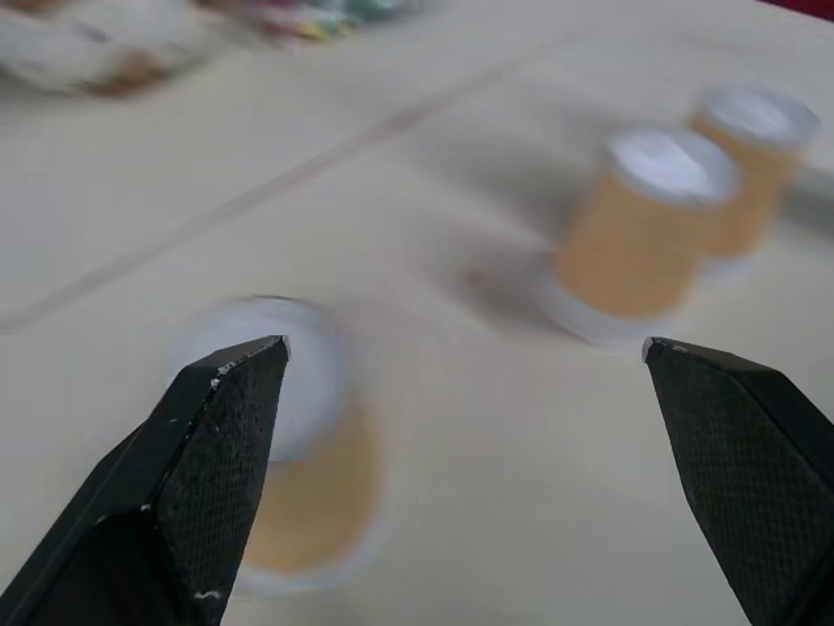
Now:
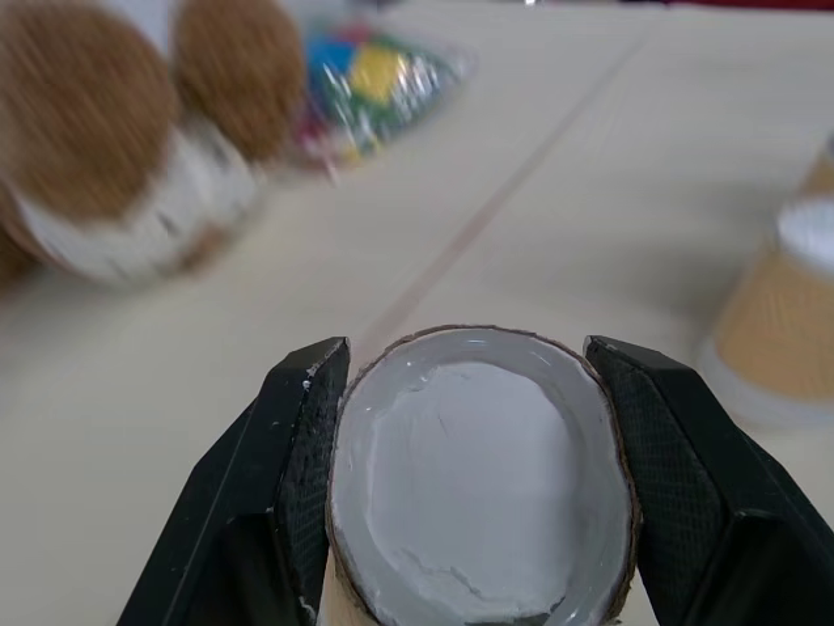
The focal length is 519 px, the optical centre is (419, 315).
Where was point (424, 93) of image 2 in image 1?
out of view
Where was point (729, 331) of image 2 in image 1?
[568, 244]
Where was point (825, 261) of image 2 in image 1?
[649, 184]
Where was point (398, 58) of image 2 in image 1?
out of view
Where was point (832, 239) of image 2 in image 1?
[664, 168]
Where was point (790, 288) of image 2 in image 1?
[616, 205]
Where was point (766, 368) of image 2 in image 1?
[589, 284]
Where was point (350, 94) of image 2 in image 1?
out of view
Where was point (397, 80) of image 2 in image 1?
out of view
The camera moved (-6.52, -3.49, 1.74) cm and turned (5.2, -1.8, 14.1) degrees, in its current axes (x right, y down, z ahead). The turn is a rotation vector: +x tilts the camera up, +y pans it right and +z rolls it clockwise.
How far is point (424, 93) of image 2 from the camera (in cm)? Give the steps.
Match in image 1: out of view, so can't triangulate
Depth ≈ 44.3 cm
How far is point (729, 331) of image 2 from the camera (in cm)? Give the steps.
Match in image 1: (568, 244)
Lens distortion: small
With the camera's turn undone = (568, 244) rotated by (-5.2, 1.8, -14.1) degrees = (568, 255)
Disparity in x = 568 − 729 = -161 px
Pixels from centre = 568 − 419 = 149 px
Depth = (focal length × move right − pixels from centre × move ahead) ÷ disparity = (519 × (-6.52) − 149 × 1.74) ÷ (-161) = (-3383.88 − 259.26) ÷ (-161) = -3643.14 ÷ (-161) = 22.6 cm
